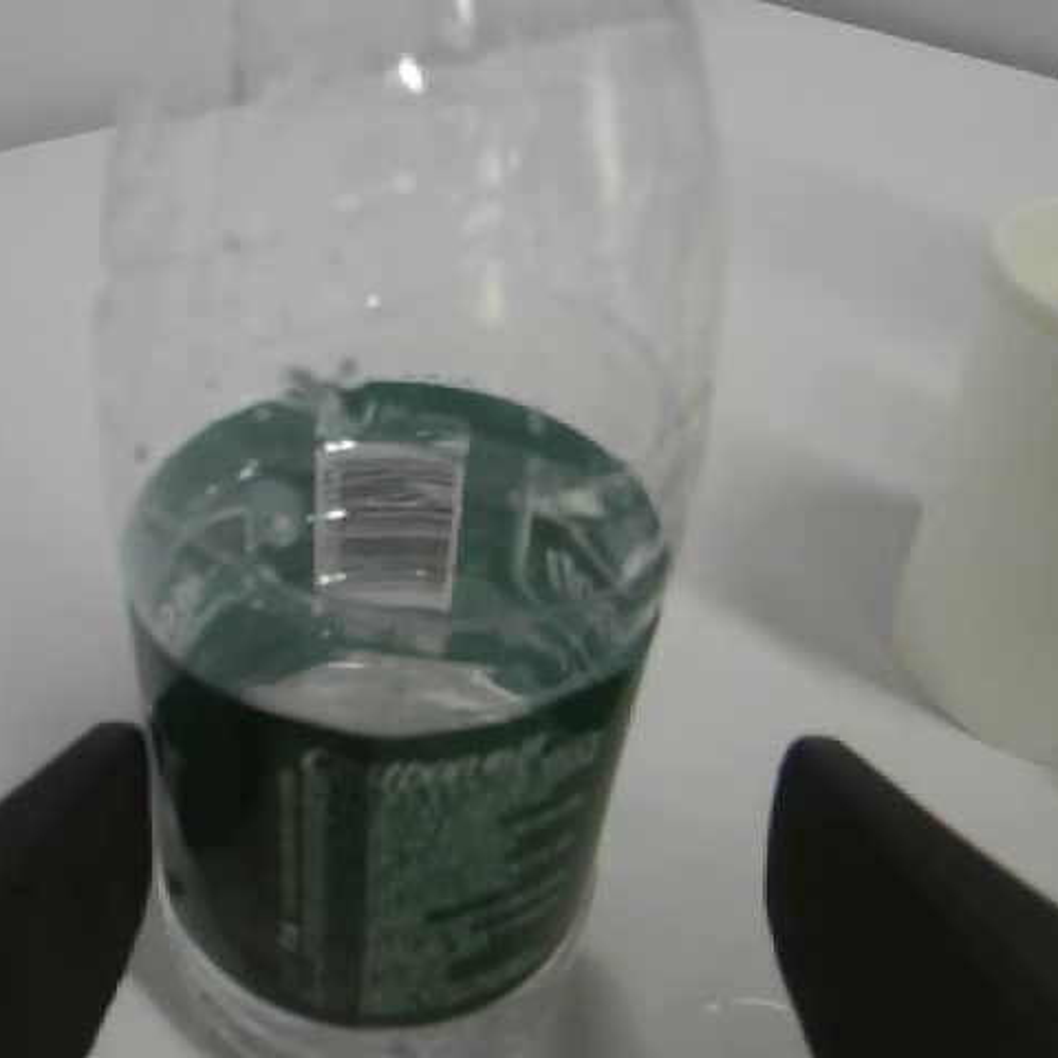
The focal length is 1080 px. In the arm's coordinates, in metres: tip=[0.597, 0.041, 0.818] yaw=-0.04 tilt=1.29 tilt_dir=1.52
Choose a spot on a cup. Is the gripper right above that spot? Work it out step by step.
Cup: pixel (1017, 627)
Where the gripper would land: (452, 1018)
Error right in the picture ~ 0.095 m
Error up in the picture ~ 0.058 m
Picture right, in the arm's axes = (cos(yaw), sin(yaw)) = (cos(-0.04), sin(-0.04)) = (0.999, -0.040)
Picture up, in the arm's axes = (-sin(yaw), cos(yaw)) = (0.040, 0.999)
Move = error right * picture right + error up * picture up = 0.095 * (0.999, -0.040) + 0.058 * (0.040, 0.999) = (0.097, 0.054) m
New position = tip + move = (0.597, 0.041) + (0.097, 0.054) = (0.694, 0.095) m
Distance to move = sqrt(0.097**2 + 0.054**2) = 0.111 m
Lined up (within 0.02 m)? 0.111 >= 0.02, so no
